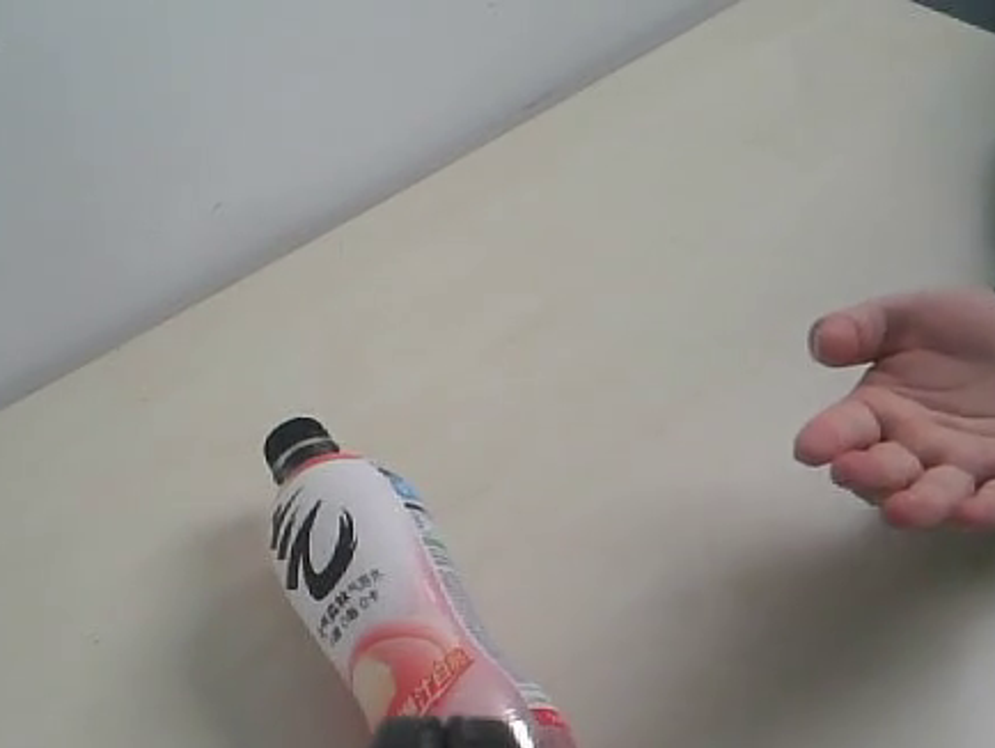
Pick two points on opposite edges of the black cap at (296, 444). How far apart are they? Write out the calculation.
Physical span ≈ 2.9 cm
Opposite edges: (267, 460), (324, 429)
Span in the image = √((324 - 267)² + (460 - 429)²) = 65 px
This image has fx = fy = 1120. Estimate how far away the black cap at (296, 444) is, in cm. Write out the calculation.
Depth = focal length · physical span / span in the image = 1120 · 2.9 / 65 = 50.0 cm
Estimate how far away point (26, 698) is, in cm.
46.2
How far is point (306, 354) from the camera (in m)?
0.594
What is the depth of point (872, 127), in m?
0.731
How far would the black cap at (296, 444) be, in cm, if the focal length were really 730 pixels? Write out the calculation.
Depth = focal length · physical span / span in the image = 730 · 2.9 / 65 = 32.6 cm
